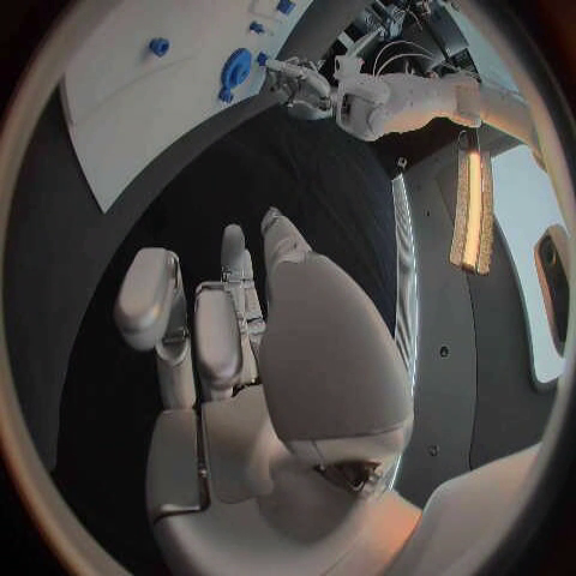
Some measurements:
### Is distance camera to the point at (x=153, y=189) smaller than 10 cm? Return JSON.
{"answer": false}

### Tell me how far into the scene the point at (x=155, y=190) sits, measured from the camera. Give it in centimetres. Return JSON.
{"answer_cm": 20.4}

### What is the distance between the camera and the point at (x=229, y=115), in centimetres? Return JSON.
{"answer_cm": 26.7}

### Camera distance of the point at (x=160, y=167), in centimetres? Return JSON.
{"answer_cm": 18.2}

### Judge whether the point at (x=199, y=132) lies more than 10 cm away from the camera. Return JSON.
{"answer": true}

